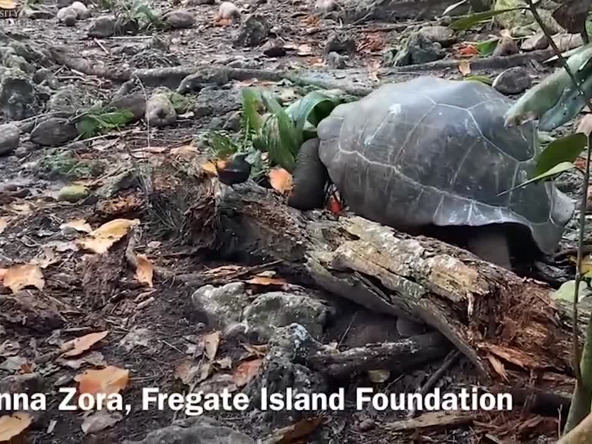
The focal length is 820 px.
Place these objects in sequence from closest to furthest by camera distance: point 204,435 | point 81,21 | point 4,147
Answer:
point 204,435 → point 4,147 → point 81,21

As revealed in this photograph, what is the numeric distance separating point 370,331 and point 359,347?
0.10m

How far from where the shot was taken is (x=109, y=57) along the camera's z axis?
194 inches

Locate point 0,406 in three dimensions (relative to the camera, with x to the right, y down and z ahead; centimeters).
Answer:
(-61, 38, 172)

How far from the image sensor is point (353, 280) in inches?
74.9

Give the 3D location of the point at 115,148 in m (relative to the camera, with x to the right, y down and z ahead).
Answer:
(-0.76, -0.31, 3.51)

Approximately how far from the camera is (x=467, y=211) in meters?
2.13

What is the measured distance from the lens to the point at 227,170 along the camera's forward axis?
2.42 metres

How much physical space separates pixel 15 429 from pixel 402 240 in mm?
907

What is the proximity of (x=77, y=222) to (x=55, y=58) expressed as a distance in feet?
7.93

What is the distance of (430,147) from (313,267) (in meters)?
0.49

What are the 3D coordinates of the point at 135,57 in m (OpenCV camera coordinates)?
(-0.92, -0.94, 4.75)

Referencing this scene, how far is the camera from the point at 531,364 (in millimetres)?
1478

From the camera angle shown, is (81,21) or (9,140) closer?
(9,140)

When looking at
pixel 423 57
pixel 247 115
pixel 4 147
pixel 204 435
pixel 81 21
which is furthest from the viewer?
pixel 81 21

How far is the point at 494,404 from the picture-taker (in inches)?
60.0

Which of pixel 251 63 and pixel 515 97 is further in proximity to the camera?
pixel 251 63

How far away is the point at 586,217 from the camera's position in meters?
2.39

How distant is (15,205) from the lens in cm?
295

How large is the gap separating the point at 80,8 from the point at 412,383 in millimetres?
5062

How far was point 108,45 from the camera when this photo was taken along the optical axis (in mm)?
5216

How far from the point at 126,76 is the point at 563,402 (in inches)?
139
